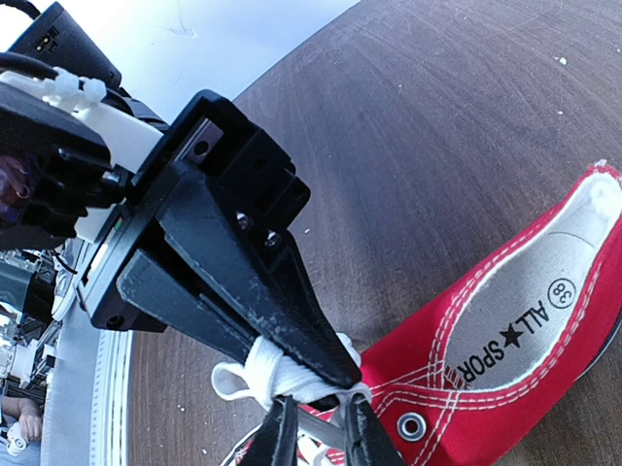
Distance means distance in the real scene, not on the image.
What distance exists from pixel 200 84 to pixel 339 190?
1.438ft

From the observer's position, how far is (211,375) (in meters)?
0.245

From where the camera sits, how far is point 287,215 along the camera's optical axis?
0.147 meters

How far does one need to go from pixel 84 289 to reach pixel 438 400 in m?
0.133

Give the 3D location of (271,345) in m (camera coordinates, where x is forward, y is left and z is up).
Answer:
(0.088, 0.012, -0.032)

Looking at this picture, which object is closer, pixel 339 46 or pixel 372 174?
pixel 372 174

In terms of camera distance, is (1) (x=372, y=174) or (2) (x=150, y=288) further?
(1) (x=372, y=174)

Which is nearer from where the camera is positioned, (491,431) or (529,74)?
(491,431)

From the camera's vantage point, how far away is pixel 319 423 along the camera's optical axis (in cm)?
8.6

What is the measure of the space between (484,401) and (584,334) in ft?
0.124

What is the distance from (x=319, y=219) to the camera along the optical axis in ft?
0.824

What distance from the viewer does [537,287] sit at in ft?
0.383

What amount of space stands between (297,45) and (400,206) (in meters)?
0.427

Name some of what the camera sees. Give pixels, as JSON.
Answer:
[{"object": "laces", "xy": [277, 374]}]

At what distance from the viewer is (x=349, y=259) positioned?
0.707 ft

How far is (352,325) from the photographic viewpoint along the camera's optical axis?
0.191 m

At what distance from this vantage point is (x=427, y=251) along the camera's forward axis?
0.599ft

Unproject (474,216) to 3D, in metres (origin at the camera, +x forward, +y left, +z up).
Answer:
(0.173, -0.090, 0.008)
